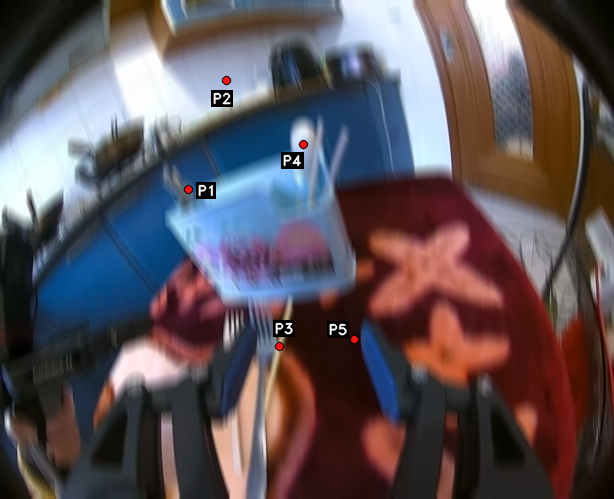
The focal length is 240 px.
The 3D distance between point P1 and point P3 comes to 22.3 cm.
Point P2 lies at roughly 92.5 cm from the camera.
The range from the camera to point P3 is 21.7 cm.
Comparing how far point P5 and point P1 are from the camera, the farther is point P1.
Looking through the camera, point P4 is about 21.0 cm away.
